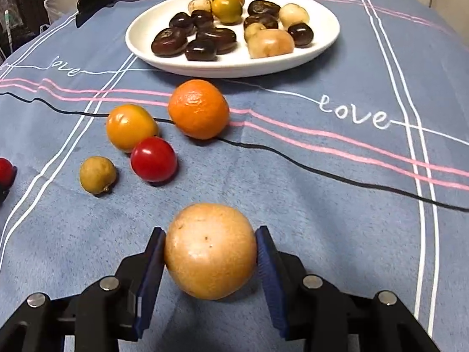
Please work out how wide the red fruit located at (153, 160) is. (Unit: centimetres) Digits only.
3.2
What's the distance between the white plate located at (233, 65) and the tan round fruit located at (209, 247)? (Unit: centimetres) Digits only.
14.8
Would the tan round fruit located at (209, 247) go between two walls 7 centimeters apart?
Yep
